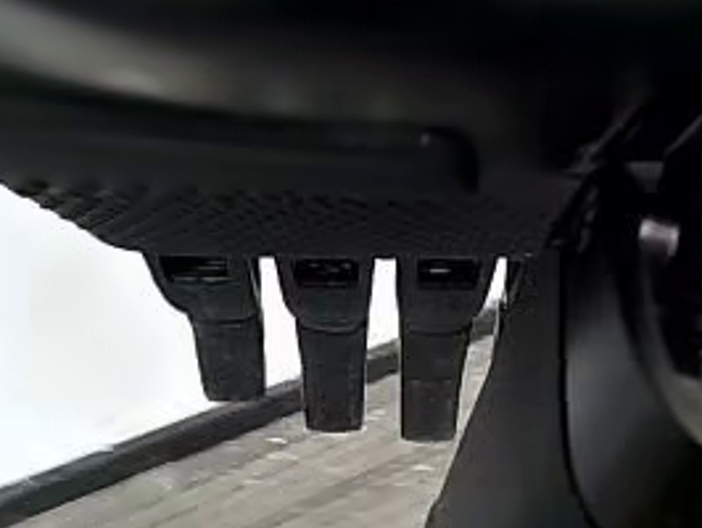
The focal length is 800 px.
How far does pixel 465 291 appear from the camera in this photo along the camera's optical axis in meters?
0.122

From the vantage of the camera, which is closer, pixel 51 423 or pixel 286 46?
pixel 286 46

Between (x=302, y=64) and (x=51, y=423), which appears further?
(x=51, y=423)

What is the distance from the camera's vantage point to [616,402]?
0.185 ft

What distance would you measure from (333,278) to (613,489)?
0.233 ft

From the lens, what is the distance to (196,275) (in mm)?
117

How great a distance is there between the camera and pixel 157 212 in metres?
0.080

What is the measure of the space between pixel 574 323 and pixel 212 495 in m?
0.582

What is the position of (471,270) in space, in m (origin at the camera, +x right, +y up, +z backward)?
(0.017, -0.001, -0.114)

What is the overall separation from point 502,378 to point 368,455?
0.570m

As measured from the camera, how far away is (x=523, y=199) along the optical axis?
0.210 feet

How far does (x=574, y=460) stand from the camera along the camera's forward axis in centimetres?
6.0

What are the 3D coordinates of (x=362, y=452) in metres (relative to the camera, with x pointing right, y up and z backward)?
(0.009, -0.150, -0.622)

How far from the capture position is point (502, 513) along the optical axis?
0.069 m

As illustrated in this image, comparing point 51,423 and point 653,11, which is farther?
point 51,423

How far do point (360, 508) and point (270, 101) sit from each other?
58.6cm

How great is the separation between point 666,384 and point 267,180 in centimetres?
3.3

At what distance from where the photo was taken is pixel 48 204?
7.9 centimetres

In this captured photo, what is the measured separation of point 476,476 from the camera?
0.073 m

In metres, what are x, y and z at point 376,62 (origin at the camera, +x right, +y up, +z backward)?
(0.002, 0.012, -0.053)

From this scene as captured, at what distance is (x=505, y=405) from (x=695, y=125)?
0.027m
